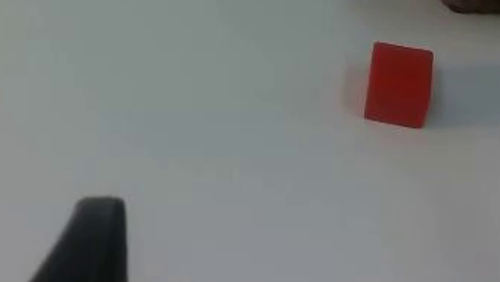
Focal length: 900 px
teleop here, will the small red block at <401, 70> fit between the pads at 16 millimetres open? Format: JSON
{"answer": false}
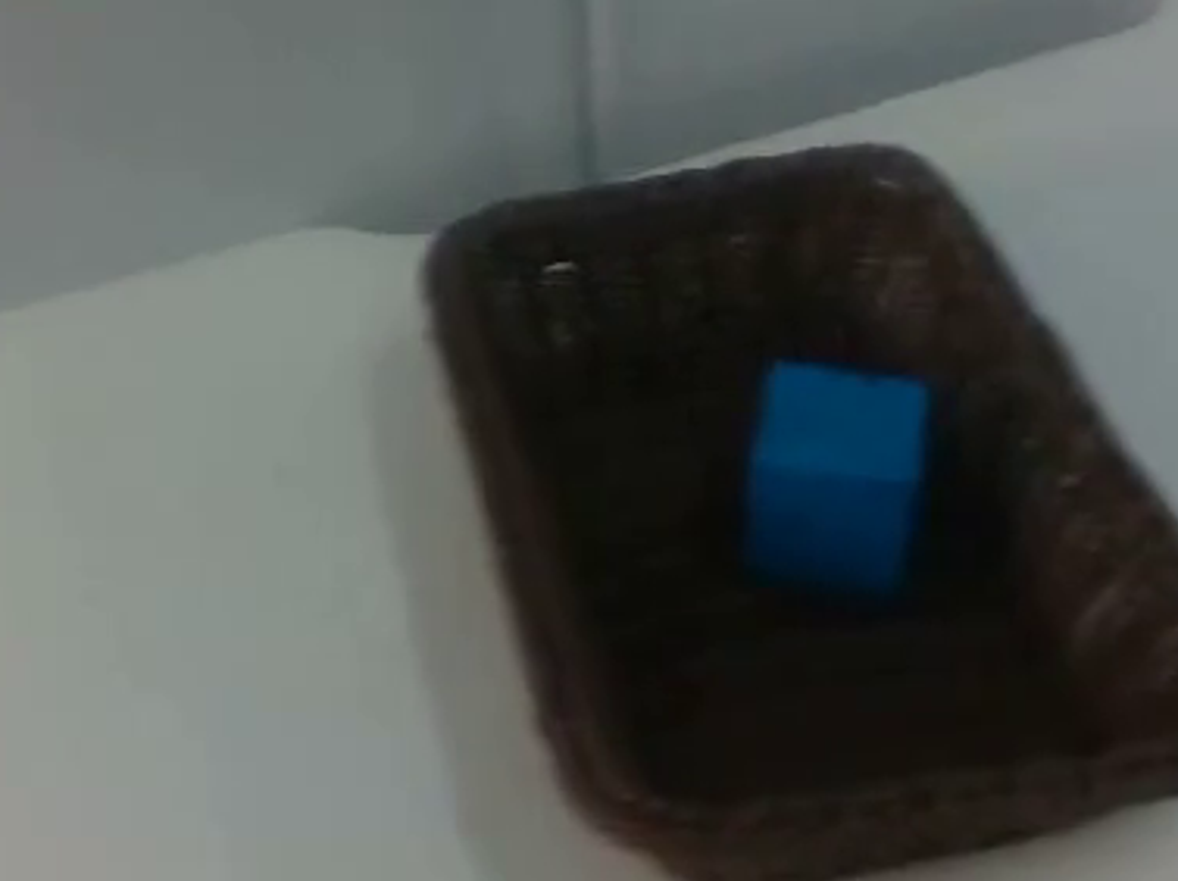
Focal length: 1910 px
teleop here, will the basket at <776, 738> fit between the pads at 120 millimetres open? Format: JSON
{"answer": false}
